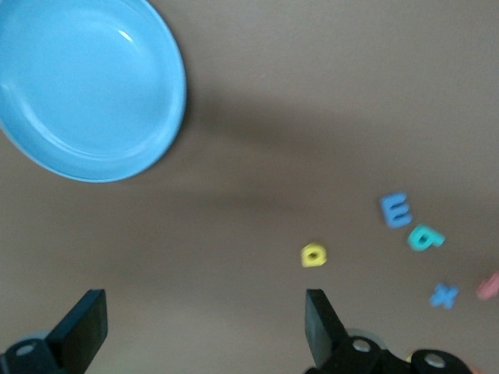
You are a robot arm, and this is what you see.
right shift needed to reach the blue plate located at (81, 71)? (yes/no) no
